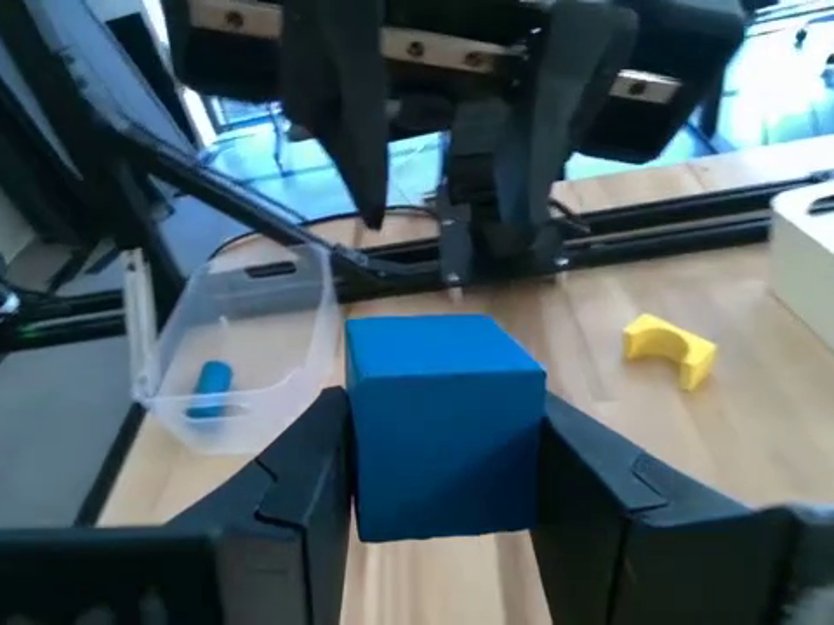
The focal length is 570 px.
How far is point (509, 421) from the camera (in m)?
0.087
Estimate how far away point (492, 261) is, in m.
0.577
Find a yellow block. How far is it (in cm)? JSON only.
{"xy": [655, 337], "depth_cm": 45.2}
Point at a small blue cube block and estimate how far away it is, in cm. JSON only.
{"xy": [443, 379], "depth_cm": 8.5}
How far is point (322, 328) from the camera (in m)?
0.510
